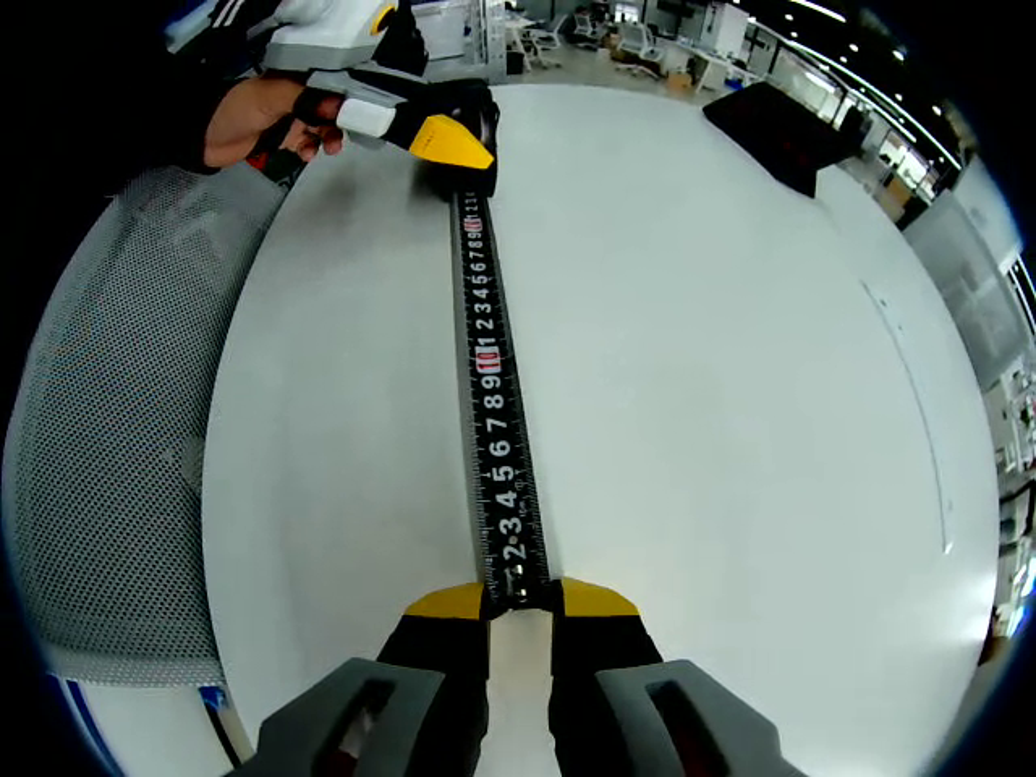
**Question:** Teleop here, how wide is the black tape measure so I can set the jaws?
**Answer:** 2.1 cm.

